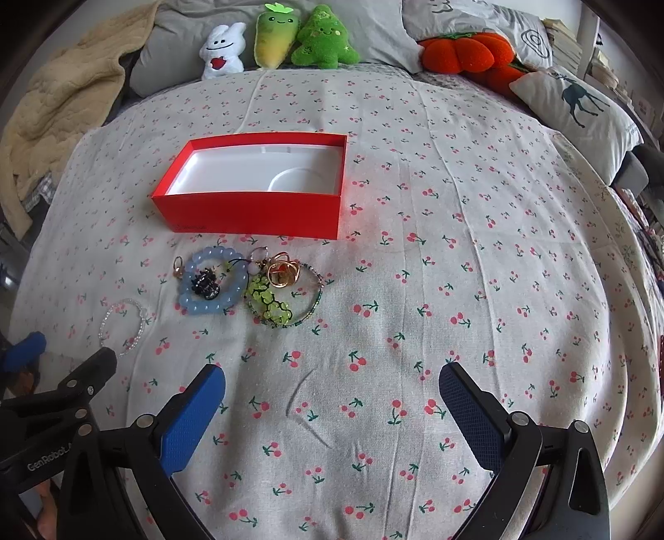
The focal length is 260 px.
Q1. What's the distance from my viewpoint to the spot at pixel (x=244, y=503)? Give it in cm. Tell me briefly.
A1. The camera is 11.7 centimeters from the spot at pixel (x=244, y=503).

Q2. What is the depth value of the spot at pixel (x=322, y=291)? Give it in cm. Tell me briefly.
A2. Looks like 20.4 centimeters.

Q3. Give the depth of the spot at pixel (x=399, y=152) relative to the camera. Give it in cm. Tell me briefly.
A3. Close to 29.5 centimeters.

Q4. Tell me which of the spot at pixel (x=289, y=500) and the spot at pixel (x=178, y=128) sits nearer to the lens. Tell me briefly.
A4. That's the spot at pixel (x=289, y=500).

Q5. Compute the depth of the spot at pixel (x=326, y=84) in camera coordinates. Give it in cm. Tell me briefly.
A5. I'd estimate 33.4 centimeters.

Q6. Is the spot at pixel (x=297, y=467) at less than 6.7 centimeters from the camera? True or false?
A6. false

Q7. Between the spot at pixel (x=178, y=128) and the spot at pixel (x=322, y=291), how far is it? Give it in cm. Tell me briefly.
A7. approx 41.1 centimeters

